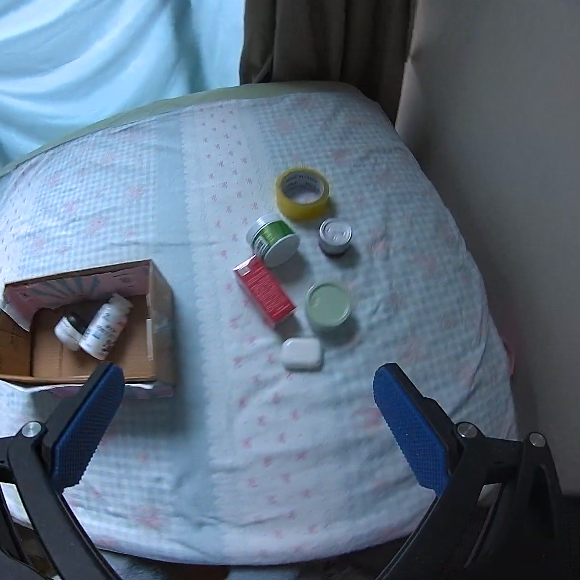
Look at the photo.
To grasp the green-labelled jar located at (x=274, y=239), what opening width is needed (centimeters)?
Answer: The green-labelled jar located at (x=274, y=239): about 7.8 cm.
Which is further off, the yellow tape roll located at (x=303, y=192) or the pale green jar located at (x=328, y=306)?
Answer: My answer is the yellow tape roll.
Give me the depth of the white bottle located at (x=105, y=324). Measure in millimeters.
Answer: It's 409 mm away.
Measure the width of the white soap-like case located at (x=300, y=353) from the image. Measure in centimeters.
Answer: I'd put it at 5.9 cm.
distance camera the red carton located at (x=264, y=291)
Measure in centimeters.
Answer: That's 41.6 cm.
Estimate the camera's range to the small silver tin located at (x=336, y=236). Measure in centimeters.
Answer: Roughly 43.8 cm.
